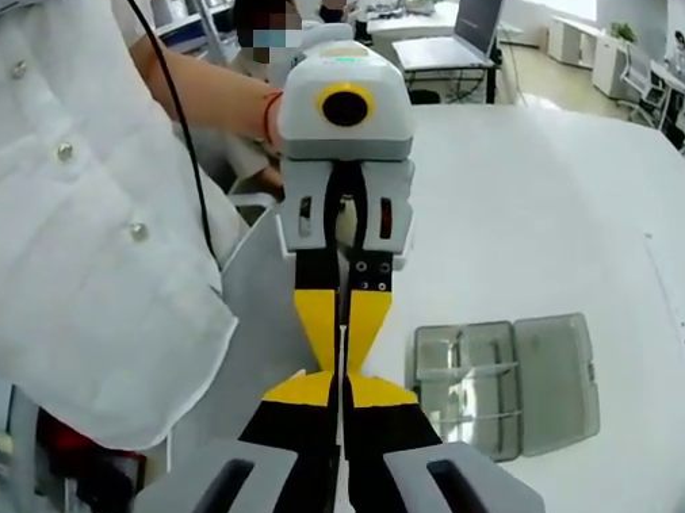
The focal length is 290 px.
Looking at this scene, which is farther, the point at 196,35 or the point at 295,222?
the point at 196,35

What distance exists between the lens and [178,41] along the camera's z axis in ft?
5.380

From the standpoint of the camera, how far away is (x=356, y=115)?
12.8cm

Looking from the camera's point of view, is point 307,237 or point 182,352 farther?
point 182,352

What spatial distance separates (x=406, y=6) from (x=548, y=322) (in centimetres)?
306.6

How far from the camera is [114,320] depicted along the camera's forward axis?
0.147 metres

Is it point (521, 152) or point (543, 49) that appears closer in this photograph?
point (521, 152)

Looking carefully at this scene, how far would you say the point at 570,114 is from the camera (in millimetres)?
563

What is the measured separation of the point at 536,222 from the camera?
396 mm

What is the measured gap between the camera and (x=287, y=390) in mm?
90

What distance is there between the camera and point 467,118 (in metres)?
0.605

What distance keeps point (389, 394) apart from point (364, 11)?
3.602 meters

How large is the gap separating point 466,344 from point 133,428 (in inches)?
14.23

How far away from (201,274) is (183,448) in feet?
0.509

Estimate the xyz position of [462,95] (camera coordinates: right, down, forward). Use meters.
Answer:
(1.036, -1.376, 2.031)

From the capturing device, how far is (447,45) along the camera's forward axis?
703 millimetres

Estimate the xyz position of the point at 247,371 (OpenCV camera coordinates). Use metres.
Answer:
(-0.095, 0.115, 0.259)

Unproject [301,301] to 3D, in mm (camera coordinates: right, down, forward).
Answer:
(-20, 22, 139)

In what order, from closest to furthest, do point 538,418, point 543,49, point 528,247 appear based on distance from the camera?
point 538,418 < point 528,247 < point 543,49

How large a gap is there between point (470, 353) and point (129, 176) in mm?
389

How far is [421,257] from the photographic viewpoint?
16.02 inches

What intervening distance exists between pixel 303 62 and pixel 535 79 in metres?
3.662

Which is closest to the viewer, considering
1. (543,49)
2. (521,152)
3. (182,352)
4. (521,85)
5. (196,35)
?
(182,352)
